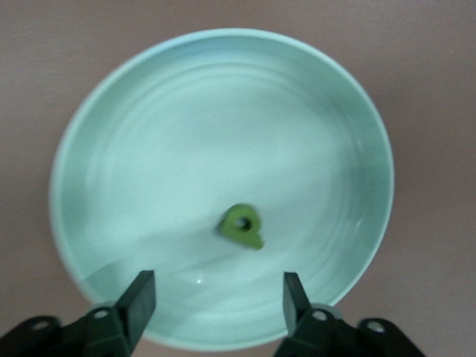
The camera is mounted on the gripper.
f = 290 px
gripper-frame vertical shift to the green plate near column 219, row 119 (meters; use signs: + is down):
-0.09
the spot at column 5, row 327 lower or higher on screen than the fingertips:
lower
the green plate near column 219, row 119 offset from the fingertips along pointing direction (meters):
0.02
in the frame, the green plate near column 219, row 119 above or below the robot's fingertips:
above
